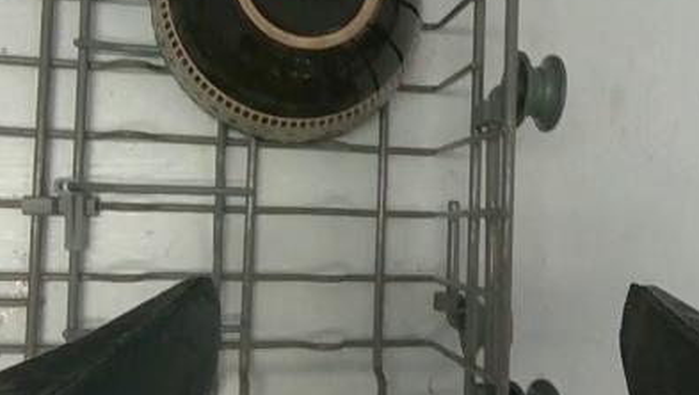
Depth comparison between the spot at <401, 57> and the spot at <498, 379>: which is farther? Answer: Probably the spot at <401, 57>.
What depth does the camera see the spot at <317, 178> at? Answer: The depth is 345 millimetres.
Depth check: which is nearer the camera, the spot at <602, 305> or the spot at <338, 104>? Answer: The spot at <338, 104> is closer to the camera.
